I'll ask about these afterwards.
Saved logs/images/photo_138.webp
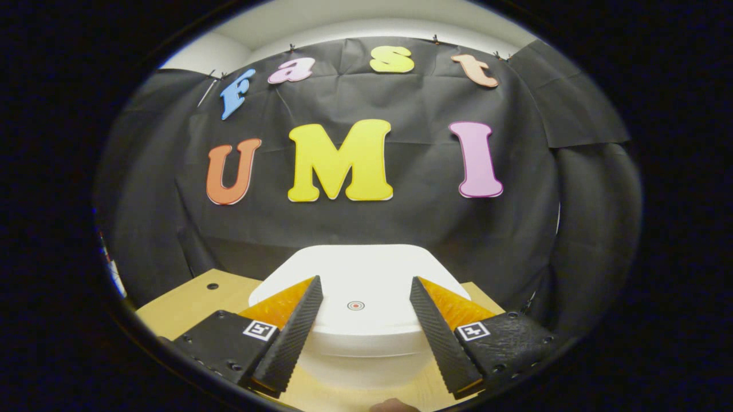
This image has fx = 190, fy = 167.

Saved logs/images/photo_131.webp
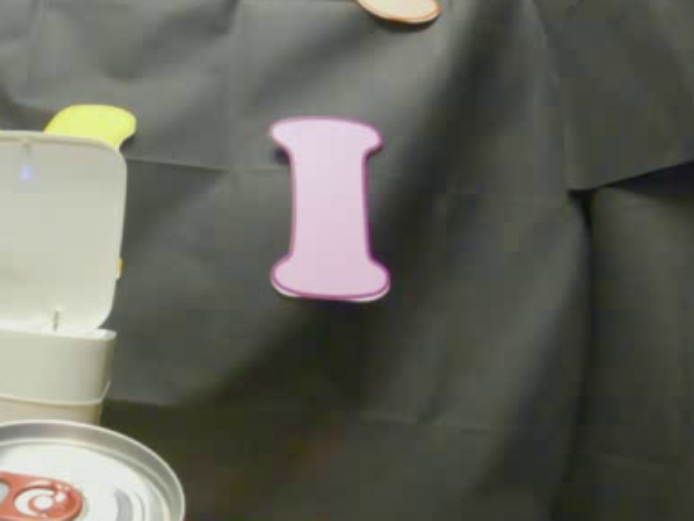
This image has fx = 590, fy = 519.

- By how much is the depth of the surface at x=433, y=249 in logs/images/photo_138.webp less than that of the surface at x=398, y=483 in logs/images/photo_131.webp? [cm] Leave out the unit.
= 23.5
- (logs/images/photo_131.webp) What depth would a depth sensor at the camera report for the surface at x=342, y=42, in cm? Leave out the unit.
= 92.0
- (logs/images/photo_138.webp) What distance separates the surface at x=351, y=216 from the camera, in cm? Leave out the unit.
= 58.1
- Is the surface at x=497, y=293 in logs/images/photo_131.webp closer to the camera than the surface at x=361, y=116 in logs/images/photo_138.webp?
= no
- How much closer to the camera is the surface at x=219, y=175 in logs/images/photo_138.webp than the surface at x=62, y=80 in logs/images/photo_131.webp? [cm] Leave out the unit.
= 23.0
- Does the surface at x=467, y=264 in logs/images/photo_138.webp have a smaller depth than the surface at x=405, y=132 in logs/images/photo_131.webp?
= yes
